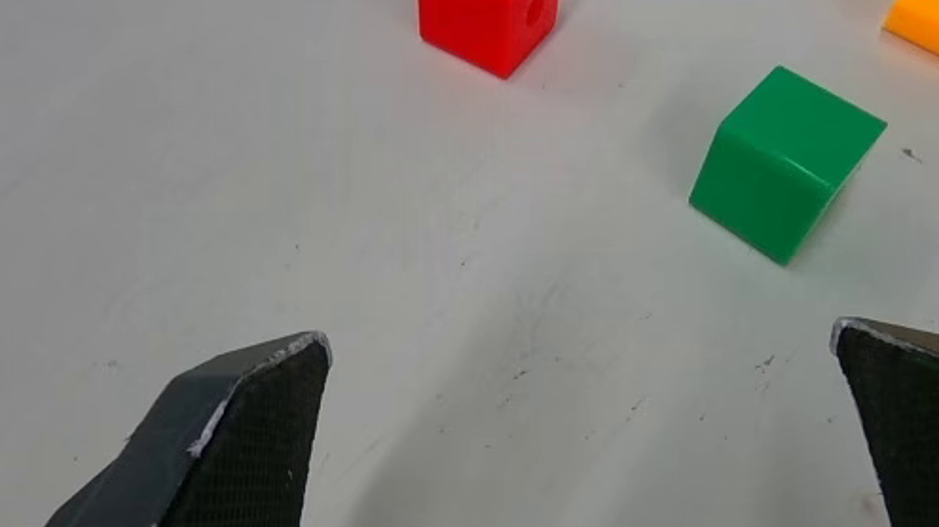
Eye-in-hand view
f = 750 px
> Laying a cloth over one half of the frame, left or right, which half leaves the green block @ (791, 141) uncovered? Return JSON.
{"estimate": "left"}
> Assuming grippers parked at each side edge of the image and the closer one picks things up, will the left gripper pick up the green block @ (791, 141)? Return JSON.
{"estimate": "no"}
